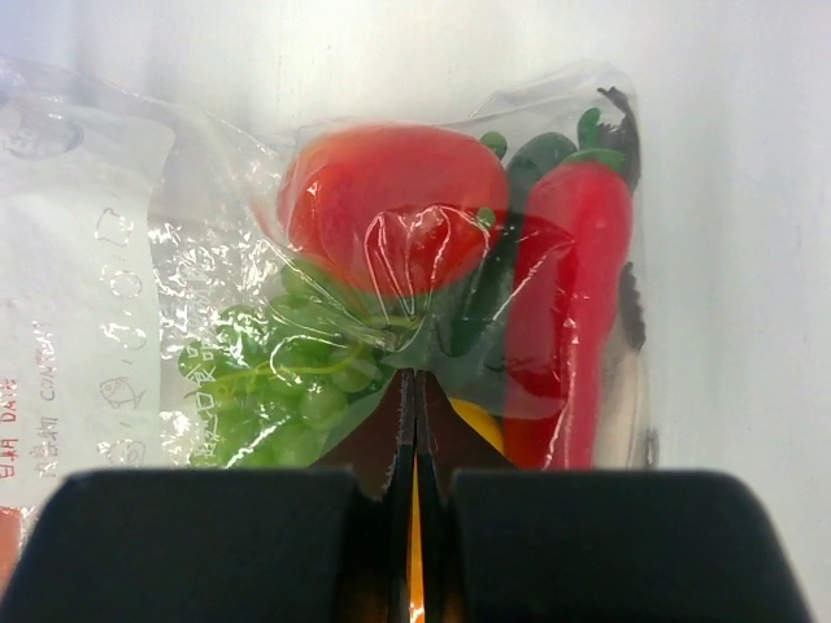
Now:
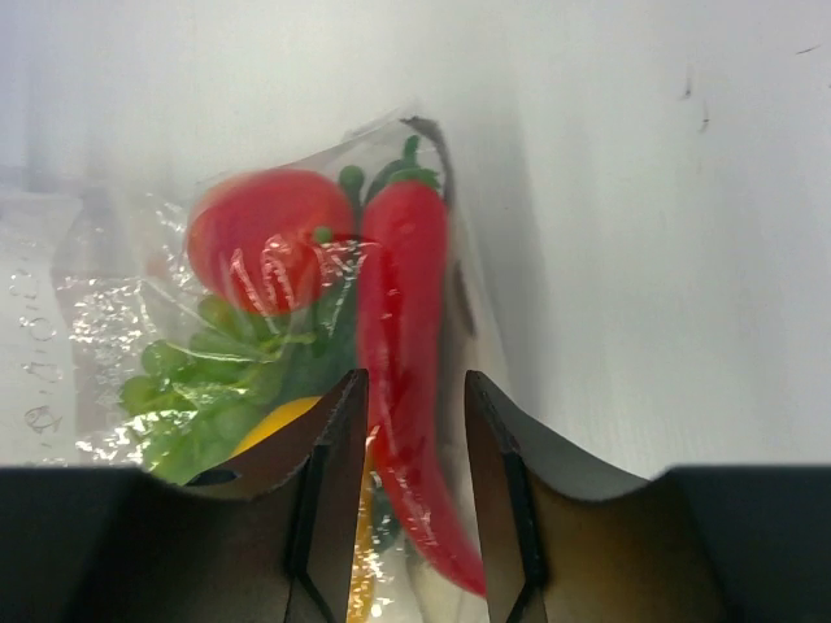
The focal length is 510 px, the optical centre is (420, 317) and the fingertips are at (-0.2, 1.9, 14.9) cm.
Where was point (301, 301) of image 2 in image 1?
[447, 290]
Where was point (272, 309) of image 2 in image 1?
[413, 292]
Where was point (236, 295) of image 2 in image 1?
[369, 271]
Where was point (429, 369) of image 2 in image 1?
[598, 386]
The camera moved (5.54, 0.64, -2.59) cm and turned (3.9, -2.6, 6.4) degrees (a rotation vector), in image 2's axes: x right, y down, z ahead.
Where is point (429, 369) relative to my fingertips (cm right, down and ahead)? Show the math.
In image 1: (598, 386)
Lens distortion: small
Without the rotation = (598, 386) rotated by (-3.9, 2.6, -6.4) degrees = (635, 401)
Shift in x = 635 - 429 = 206 px
Pixels from centre = 635 - 420 = 215 px
Depth = (focal length * move right - pixels from centre * move ahead) / shift = (510 * 5.54 - 215 * (-2.59)) / 206 = (2825.4 - (-556.85)) / 206 = 3382.25 / 206 = 16.4 cm
Right of the camera = (x - centre x) * depth / focal length = (429 - 420) * 16.4 / 510 = 0.3 cm
Down from the camera = (y - centre y) * depth / focal length = (369 - 317) * 16.4 / 510 = 1.7 cm
From the fingertips = (right, down, depth) - fingertips = (0.3, 1.7, 16.4) - (-0.2, 1.9, 14.9) = (0.5, -0.2, 1.5) cm
Would the fingertips close on that exact spot? maybe
